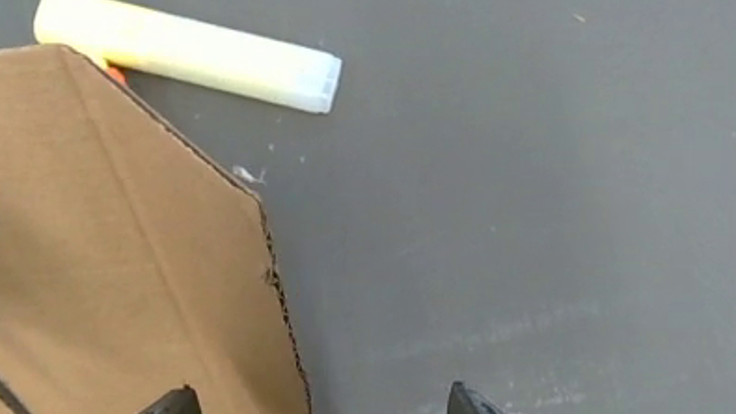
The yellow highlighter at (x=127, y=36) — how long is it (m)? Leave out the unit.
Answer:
0.117
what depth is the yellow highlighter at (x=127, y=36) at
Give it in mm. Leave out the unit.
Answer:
274
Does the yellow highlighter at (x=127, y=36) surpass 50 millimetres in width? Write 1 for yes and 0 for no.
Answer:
0
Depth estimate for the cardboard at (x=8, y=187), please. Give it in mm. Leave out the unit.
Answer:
148
